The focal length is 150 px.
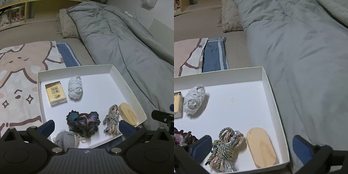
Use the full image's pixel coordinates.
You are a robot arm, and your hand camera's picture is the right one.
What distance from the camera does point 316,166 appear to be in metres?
0.063

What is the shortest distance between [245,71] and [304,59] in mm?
170

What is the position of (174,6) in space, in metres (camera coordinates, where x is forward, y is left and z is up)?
(0.998, 0.715, 0.703)

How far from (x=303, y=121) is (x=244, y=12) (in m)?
0.604

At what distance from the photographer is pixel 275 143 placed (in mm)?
314

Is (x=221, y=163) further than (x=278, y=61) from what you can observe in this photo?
No

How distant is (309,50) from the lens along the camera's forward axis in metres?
0.365

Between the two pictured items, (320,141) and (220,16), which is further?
(220,16)

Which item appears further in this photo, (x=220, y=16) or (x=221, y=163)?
(x=220, y=16)

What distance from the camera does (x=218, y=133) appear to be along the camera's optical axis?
328 mm

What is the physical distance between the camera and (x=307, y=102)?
0.271 m

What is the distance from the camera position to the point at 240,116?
1.201 ft

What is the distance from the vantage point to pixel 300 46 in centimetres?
39.2

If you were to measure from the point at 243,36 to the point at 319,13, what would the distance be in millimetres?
391

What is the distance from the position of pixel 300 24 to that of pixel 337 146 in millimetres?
410

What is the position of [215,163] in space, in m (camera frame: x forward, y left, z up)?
(0.252, 0.086, -0.143)

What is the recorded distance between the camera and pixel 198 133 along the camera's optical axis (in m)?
0.325

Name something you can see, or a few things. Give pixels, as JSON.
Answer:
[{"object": "braided cord", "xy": [226, 148]}]
